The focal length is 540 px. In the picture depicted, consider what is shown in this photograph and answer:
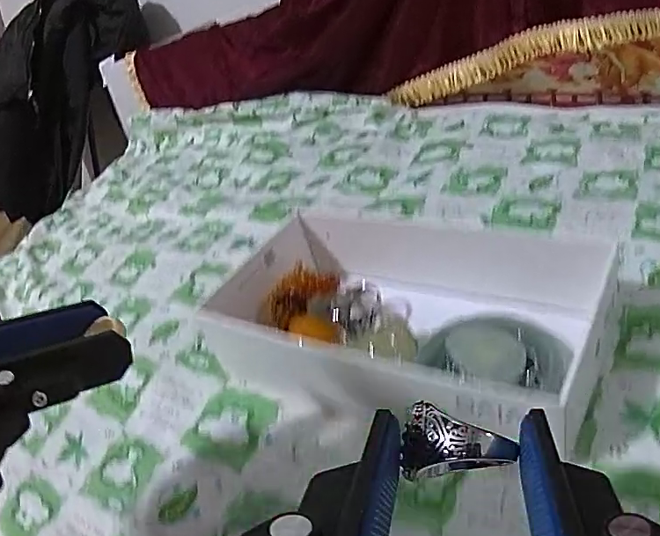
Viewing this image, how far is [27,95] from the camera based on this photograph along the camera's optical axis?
964 mm

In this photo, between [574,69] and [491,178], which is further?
[574,69]

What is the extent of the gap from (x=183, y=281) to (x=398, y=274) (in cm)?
16.6

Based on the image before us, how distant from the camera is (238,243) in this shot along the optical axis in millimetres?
401

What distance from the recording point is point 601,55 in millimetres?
427

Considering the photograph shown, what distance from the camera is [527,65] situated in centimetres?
47.3

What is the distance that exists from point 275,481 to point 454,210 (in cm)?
21.5

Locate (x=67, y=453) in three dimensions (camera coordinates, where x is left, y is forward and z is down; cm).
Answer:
(15.7, 27.2, 10.1)

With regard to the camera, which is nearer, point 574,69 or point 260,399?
point 260,399

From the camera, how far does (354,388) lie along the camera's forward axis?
21.9cm

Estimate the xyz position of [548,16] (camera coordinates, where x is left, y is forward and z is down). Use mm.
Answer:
(-184, 421, -231)

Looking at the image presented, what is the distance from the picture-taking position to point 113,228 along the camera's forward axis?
0.52m

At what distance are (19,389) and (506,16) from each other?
0.47 m

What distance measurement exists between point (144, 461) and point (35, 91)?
3.316ft

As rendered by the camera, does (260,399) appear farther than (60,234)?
No

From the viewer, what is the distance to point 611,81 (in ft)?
1.44

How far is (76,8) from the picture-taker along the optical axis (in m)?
0.95

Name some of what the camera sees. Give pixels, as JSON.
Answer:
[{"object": "box", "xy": [594, 298]}, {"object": "patterned silver ring", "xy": [453, 441]}]
